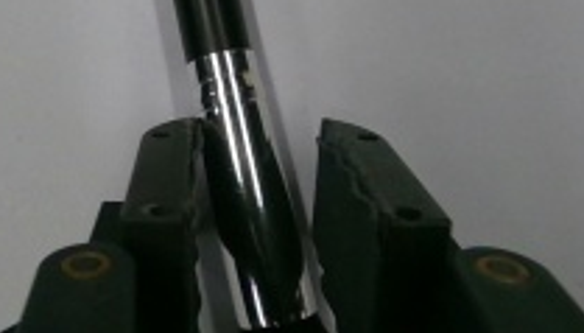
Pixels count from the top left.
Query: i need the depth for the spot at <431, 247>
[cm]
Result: 7.2 centimeters
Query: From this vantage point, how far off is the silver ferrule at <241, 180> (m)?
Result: 0.091 meters
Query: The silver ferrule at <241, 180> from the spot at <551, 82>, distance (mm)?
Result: 68 millimeters
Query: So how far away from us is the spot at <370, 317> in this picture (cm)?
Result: 7.5 centimeters
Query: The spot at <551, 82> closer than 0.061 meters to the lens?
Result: no
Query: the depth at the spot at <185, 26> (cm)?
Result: 9.6 centimeters
